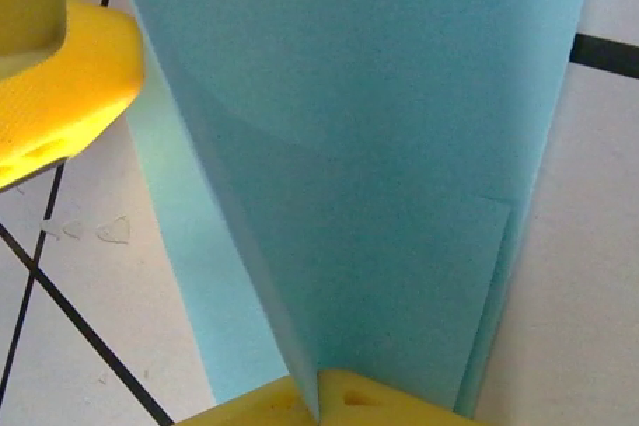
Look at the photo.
end effector to the light-blue paper sheet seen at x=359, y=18 axial - 39 mm
the light-blue paper sheet offset above or below gripper aim (wrist camera) - up: 56 mm
the light-blue paper sheet lateral displacement relative to the gripper - right: 8 mm
